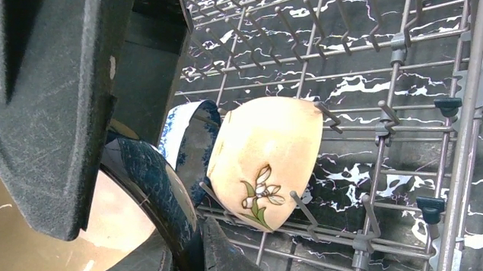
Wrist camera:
Query: Depth reading at the tan bowl located at (268, 142)?
(1) 0.402 meters (2) 0.235 meters
Result: (2) 0.235 meters
Query: how wide would u say the tan bowl located at (268, 142) is
(1) 0.077 meters (2) 0.008 meters (3) 0.018 meters (4) 0.037 meters
Result: (1) 0.077 meters
Query: How far away from the viewer does the dish rack sit?
(1) 1.097 meters (2) 0.613 meters (3) 0.342 meters (4) 1.963 meters
Result: (3) 0.342 meters
